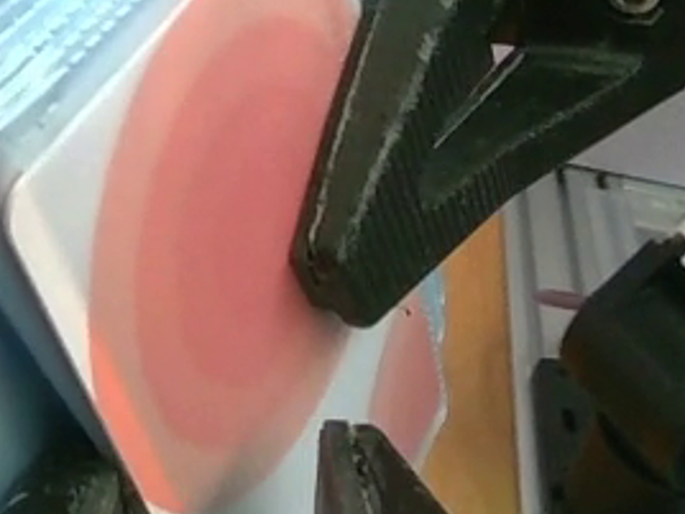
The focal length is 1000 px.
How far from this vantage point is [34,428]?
0.08 metres

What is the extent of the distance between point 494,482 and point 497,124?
0.41m

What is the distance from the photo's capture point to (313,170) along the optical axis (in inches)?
4.02

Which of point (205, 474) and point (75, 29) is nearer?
point (75, 29)

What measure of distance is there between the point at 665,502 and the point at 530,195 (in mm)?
308

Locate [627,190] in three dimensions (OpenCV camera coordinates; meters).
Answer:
(0.202, -0.050, 0.748)

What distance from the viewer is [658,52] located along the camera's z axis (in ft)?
0.45

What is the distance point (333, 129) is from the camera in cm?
10.2

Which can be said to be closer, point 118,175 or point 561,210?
point 118,175

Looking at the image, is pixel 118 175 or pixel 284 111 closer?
pixel 118 175

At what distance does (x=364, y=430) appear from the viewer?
0.310 ft

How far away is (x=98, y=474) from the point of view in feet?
0.28

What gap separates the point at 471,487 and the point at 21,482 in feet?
1.48

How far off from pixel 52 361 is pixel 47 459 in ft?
0.04

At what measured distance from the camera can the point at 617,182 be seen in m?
0.75

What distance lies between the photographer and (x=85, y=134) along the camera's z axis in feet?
0.23

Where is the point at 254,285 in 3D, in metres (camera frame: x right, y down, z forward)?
(-0.008, 0.003, 0.096)

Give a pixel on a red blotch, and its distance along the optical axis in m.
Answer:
(203, 213), 0.085 m
